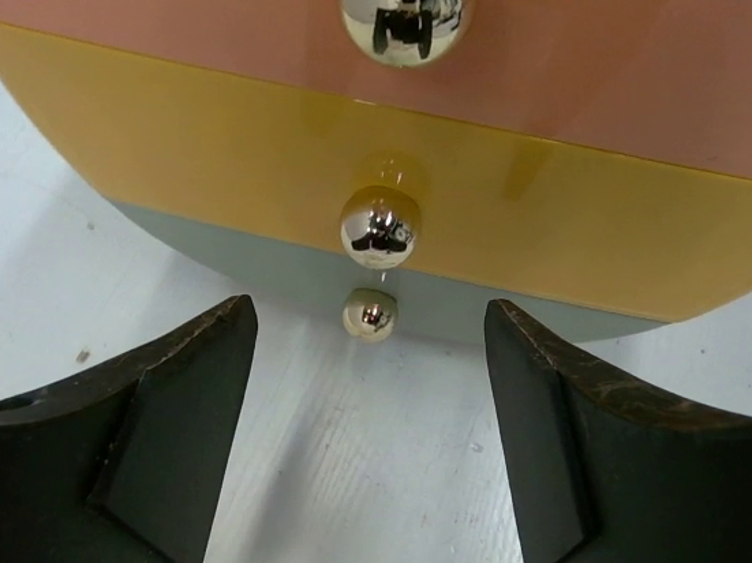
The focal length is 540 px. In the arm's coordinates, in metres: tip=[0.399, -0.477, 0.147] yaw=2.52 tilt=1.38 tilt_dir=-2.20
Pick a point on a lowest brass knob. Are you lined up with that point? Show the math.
Lowest brass knob: pixel (367, 314)
Going straight down, the gripper lands at: (364, 406)
Error right in the image ≈ 0.000 m
Error up in the image ≈ 0.022 m
Image right, in the arm's axes = (cos(yaw), sin(yaw)) = (cos(2.52), sin(2.52)) = (-0.813, 0.582)
Image up, in the arm's axes = (-sin(yaw), cos(yaw)) = (-0.582, -0.813)
Move = error right × image right + error up × image up = 0.000 × (-0.813, 0.582) + 0.022 × (-0.582, -0.813) = (-0.013, -0.018) m
Goal = tip + move = (0.399, -0.477) + (-0.013, -0.018) = (0.386, -0.495) m
Distance to move = √((-0.013)² + (-0.018)²) = 0.022 m
Lined up (within 0.02 m)? 0.022 ≥ 0.02, so no
